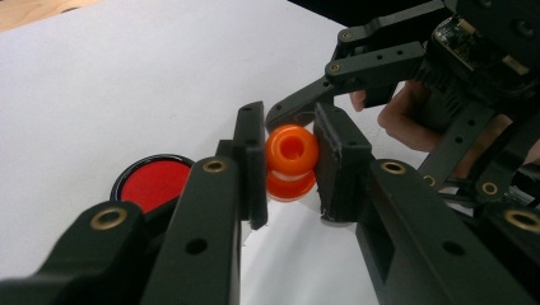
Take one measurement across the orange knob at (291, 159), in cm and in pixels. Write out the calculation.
Actual size ≈ 3.0 cm
Opposite edges: (291, 125), (291, 200)
Size in pixels = 200 - 125 = 75 px
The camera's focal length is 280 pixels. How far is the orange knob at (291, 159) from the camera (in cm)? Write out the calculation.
Distance = focal length * actual size / size in pixels = 280 * 3.0 / 75 = 11.2 cm
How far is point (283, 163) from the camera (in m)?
0.102
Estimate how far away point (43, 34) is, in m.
0.297
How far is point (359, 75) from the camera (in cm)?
14.2
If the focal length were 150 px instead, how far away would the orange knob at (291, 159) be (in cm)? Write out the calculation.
Distance = focal length * actual size / size in pixels = 150 * 3.0 / 75 = 6.0 cm
